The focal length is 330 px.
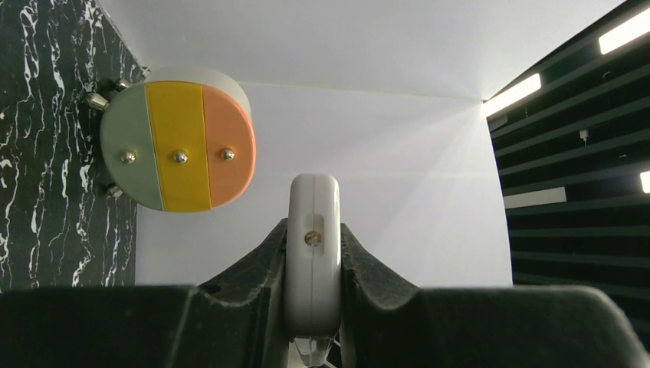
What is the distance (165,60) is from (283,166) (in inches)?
14.72

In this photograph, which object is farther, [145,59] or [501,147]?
[501,147]

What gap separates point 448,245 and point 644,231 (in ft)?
5.275

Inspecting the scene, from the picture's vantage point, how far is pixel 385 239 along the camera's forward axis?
2.858ft

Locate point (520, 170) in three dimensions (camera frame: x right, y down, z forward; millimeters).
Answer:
(1455, -120, 2379)

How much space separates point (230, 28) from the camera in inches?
26.67

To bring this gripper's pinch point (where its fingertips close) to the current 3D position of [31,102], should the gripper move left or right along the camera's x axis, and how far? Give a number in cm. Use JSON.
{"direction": "left", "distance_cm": 32.8}

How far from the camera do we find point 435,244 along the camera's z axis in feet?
2.906

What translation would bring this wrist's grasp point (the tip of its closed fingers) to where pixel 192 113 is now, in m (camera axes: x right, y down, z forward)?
(-0.193, -0.132, 0.362)

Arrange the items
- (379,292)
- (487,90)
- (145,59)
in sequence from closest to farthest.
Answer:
(379,292) → (145,59) → (487,90)

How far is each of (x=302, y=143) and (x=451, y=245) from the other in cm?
48.5

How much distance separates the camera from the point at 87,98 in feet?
1.609

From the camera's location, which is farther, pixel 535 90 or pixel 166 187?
pixel 535 90

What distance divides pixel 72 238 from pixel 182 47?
0.468 m

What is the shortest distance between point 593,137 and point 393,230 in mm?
1833

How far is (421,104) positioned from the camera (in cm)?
97.4

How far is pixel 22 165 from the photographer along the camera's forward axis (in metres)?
0.360

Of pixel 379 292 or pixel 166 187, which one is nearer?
pixel 379 292

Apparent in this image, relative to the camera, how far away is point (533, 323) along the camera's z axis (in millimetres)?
32

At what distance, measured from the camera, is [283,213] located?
0.849 m

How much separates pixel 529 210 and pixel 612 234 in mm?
503

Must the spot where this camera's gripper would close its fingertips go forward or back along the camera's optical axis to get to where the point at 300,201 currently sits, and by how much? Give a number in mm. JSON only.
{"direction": "back", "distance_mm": 38}

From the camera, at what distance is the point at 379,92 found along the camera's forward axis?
3.152 ft

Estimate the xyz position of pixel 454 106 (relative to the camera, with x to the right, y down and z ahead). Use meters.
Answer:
(0.409, -0.241, 0.993)

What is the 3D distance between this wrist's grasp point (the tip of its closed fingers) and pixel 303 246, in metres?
0.046

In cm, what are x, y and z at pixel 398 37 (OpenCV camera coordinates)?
(17.7, -33.2, 73.0)

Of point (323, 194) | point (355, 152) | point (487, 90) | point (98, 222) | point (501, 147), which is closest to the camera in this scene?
point (323, 194)
